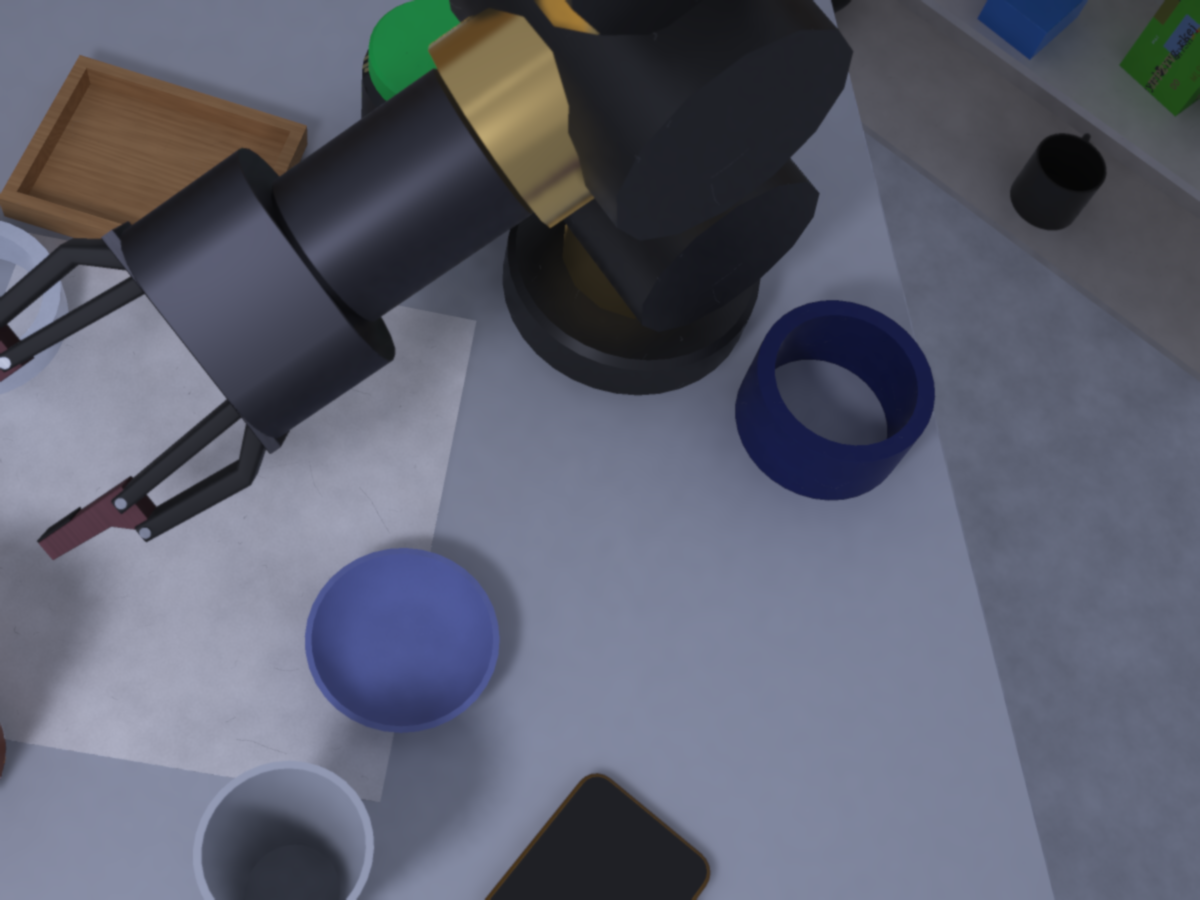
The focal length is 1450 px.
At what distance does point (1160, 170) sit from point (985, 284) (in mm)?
257

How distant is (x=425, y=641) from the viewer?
2.276ft

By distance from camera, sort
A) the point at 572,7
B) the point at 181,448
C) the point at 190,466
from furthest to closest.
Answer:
the point at 190,466, the point at 181,448, the point at 572,7

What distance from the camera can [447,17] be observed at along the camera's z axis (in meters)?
0.744

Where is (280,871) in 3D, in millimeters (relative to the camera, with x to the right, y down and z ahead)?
(-140, 185, 639)

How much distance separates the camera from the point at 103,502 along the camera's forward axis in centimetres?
57.6

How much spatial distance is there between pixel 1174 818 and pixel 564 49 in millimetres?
1307

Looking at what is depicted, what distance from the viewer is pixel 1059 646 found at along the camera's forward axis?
1592 mm

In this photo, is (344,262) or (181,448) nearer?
(344,262)

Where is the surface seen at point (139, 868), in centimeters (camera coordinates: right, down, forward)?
(-20.1, 18.3, 63.4)

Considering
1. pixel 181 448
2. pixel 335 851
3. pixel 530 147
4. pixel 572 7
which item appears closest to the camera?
pixel 572 7

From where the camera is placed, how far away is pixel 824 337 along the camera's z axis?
30.79 inches

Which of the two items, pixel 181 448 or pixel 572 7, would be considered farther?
pixel 181 448

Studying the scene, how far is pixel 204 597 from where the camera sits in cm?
69.0

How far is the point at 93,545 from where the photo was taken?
693 mm

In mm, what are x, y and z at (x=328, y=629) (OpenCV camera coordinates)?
(-127, 84, 681)

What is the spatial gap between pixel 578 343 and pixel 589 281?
32mm

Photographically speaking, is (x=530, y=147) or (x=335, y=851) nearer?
(x=530, y=147)

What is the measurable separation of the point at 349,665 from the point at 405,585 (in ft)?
0.153

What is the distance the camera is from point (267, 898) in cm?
63.3

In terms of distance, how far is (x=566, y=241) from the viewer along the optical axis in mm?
751

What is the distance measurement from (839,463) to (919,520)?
73mm

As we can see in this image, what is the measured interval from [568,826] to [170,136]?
1.411 ft
